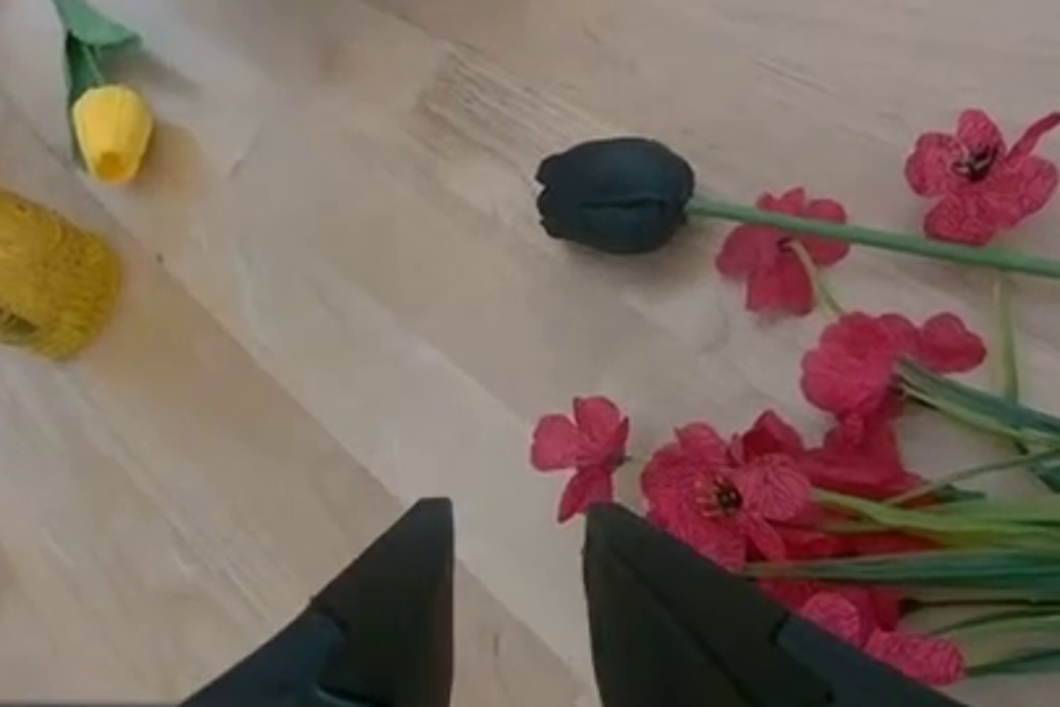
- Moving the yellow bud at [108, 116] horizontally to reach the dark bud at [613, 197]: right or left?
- right
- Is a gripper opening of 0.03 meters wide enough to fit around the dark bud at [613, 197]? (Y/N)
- N
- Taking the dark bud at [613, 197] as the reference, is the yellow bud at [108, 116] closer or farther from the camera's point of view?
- farther
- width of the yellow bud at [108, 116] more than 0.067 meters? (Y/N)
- N
